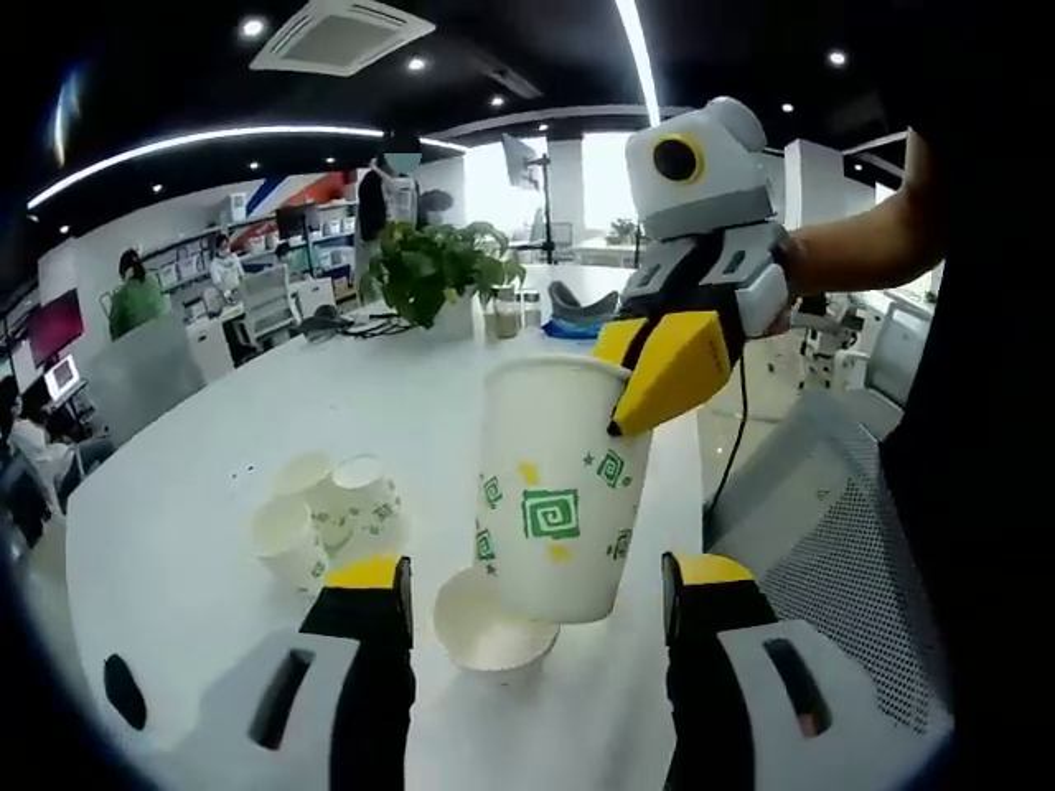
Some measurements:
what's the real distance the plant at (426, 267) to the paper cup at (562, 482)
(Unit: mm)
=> Around 684 millimeters, point to point.
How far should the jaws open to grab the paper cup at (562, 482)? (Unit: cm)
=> 5.2 centimeters
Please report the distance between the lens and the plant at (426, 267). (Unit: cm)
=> It's about 67.2 centimeters away.
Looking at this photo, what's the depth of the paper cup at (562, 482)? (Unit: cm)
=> Somewhere near 9.8 centimeters.
